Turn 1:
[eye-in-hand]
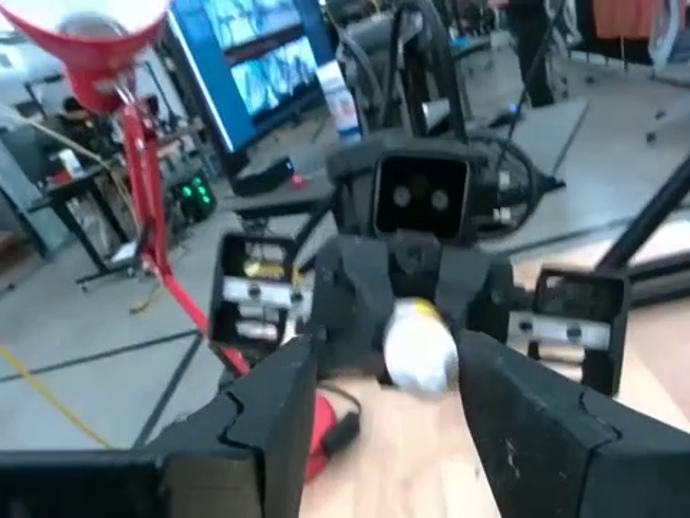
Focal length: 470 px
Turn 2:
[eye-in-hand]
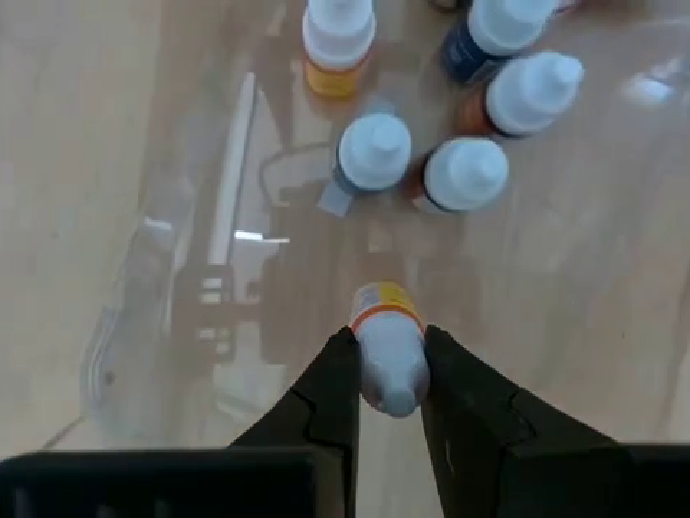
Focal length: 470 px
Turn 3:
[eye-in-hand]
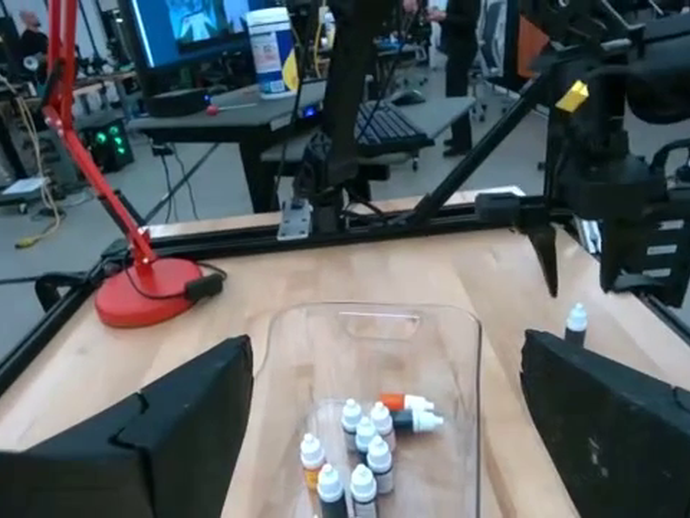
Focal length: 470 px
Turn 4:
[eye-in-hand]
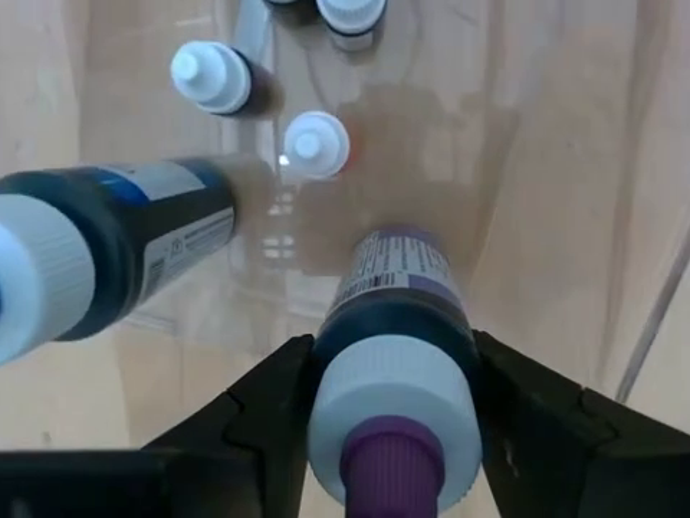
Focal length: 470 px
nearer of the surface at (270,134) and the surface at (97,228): surface at (97,228)
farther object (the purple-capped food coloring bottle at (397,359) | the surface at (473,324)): surface at (473,324)
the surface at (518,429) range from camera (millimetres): 76
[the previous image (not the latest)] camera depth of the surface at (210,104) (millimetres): 1230
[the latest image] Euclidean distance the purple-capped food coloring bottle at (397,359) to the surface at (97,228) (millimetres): 63
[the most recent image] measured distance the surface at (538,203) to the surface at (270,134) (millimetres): 95
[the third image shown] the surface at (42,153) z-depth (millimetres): 3714
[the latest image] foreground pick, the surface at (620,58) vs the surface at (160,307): surface at (620,58)
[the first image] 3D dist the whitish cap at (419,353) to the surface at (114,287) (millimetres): 4279
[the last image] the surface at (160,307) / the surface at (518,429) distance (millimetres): 143
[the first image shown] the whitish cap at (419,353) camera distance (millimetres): 107
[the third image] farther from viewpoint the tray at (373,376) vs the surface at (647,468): tray at (373,376)
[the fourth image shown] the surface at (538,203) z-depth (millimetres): 162
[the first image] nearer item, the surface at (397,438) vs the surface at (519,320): surface at (519,320)
